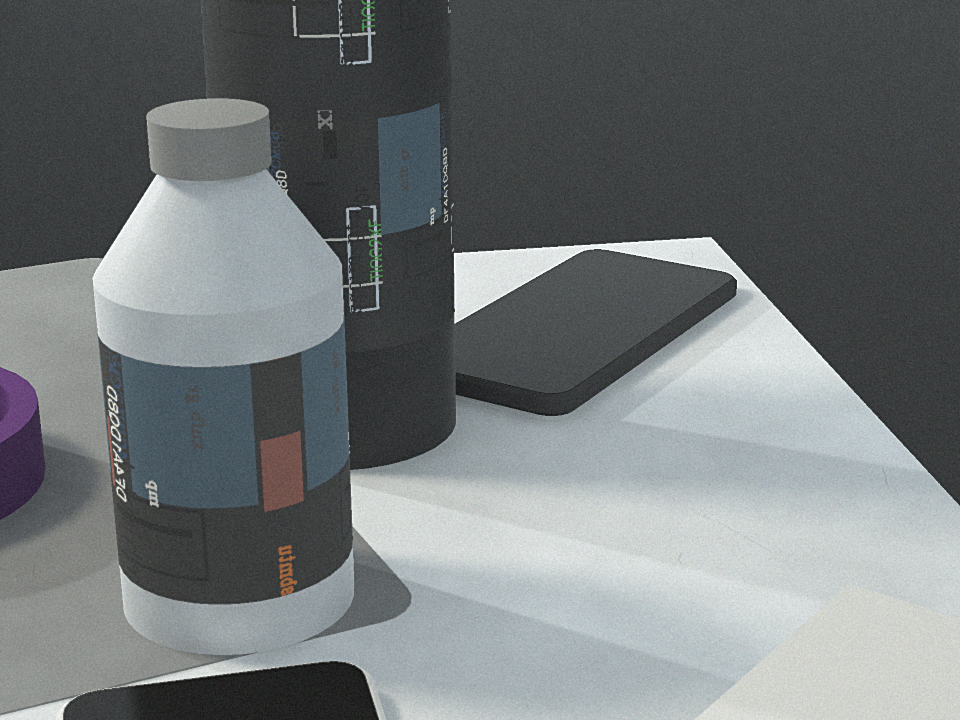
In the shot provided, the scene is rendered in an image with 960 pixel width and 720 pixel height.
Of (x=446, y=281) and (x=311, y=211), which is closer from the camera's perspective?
(x=311, y=211)

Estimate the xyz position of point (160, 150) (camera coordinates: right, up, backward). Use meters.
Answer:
(-0.078, 0.051, -0.440)

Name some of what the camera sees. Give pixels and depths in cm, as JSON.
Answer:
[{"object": "bottle", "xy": [225, 395], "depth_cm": 44.2}]

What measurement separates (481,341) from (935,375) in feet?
5.896

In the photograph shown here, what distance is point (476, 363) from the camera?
0.633 metres

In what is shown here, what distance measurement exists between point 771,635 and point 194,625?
0.496ft

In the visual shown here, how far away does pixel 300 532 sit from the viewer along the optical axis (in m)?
0.465

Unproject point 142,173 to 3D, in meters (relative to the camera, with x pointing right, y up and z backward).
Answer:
(-0.605, 0.334, -3.246)

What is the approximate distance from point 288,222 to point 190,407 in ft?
0.170

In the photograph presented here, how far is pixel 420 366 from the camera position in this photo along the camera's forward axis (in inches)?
22.47

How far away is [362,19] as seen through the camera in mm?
520

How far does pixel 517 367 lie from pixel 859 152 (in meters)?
2.820

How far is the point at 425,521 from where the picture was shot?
54.0 centimetres

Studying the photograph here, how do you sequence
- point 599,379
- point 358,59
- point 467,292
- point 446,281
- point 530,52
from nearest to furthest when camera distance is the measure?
1. point 358,59
2. point 446,281
3. point 599,379
4. point 467,292
5. point 530,52

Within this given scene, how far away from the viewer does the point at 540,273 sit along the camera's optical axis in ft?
2.445

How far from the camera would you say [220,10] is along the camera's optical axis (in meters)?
0.530

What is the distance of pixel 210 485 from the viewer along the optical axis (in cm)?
45.1

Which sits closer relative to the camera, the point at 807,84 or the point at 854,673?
the point at 854,673
